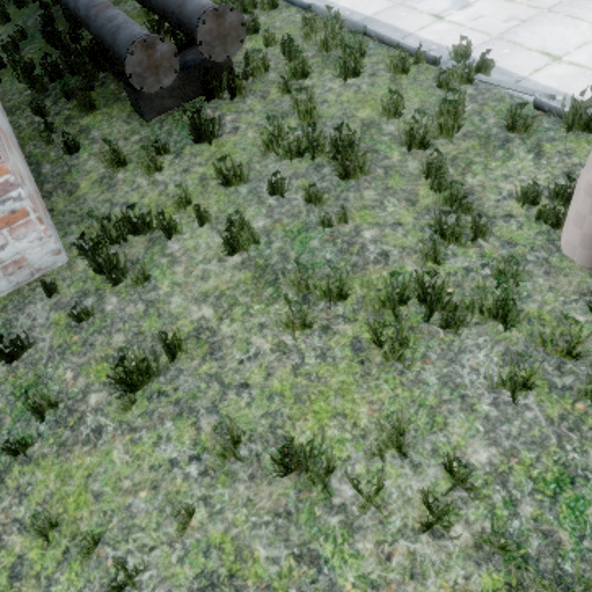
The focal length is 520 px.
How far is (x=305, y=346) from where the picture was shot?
462 centimetres

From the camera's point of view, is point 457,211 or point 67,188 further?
point 67,188

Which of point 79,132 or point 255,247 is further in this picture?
point 79,132

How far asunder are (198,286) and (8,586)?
2.74 meters

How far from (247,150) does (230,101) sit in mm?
1288

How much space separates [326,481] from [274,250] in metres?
2.43

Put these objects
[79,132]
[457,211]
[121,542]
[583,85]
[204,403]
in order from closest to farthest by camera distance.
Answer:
1. [121,542]
2. [204,403]
3. [457,211]
4. [583,85]
5. [79,132]

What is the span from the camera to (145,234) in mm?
5754

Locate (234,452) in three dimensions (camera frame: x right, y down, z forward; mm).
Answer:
(-474, 1107, 3967)

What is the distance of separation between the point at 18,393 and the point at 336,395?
2.86m

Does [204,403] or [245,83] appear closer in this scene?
[204,403]

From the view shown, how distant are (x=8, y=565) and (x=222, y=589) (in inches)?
62.4

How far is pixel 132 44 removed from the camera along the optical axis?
592cm

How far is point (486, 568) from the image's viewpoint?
11.6 ft

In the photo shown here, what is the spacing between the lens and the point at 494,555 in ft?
11.8

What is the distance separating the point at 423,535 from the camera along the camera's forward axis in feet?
12.1

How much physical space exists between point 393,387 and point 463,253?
5.02ft

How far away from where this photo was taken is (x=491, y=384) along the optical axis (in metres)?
4.16

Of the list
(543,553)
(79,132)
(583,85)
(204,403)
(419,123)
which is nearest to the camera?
(543,553)

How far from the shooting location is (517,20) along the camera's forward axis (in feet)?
24.5

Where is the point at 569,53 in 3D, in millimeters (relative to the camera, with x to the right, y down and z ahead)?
(3510, -3170, 6753)

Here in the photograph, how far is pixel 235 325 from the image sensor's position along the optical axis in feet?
15.9

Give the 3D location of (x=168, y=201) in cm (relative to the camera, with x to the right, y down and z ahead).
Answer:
(-147, -110, 577)
